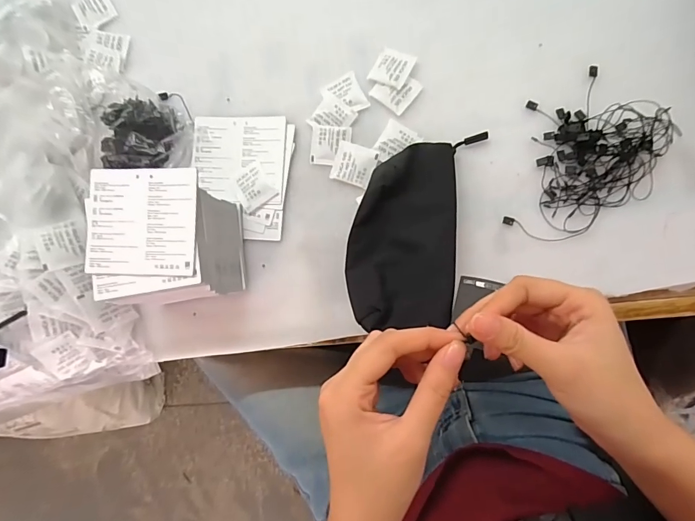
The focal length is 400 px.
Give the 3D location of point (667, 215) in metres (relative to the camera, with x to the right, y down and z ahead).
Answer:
(0.294, -0.041, 0.336)

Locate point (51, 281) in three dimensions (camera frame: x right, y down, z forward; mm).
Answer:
(-277, 20, 418)

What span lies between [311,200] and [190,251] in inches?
4.95

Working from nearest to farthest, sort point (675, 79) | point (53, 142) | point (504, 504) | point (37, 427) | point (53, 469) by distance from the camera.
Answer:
1. point (504, 504)
2. point (675, 79)
3. point (53, 142)
4. point (37, 427)
5. point (53, 469)

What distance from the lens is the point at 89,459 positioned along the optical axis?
1303mm

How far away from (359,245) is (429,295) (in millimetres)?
79

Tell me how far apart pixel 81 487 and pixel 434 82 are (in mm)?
1525

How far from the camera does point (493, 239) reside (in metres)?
0.376

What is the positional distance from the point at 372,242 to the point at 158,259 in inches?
7.16

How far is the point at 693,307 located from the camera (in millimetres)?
332

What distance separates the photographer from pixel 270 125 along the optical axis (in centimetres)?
43.5

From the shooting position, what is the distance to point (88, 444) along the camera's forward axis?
1302 millimetres

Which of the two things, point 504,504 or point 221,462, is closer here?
point 504,504

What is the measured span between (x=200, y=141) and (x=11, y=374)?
0.940 ft

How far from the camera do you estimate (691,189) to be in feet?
1.093

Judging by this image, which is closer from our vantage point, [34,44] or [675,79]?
[675,79]

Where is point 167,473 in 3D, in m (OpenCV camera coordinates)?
(-0.510, 0.614, 1.230)

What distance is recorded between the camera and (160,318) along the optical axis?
0.445 meters

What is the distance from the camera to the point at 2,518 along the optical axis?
1385 mm

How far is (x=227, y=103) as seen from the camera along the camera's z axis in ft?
1.487

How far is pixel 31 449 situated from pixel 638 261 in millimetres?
1645

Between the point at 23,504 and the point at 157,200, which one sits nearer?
the point at 157,200

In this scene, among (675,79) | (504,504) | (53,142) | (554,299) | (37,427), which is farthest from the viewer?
(37,427)
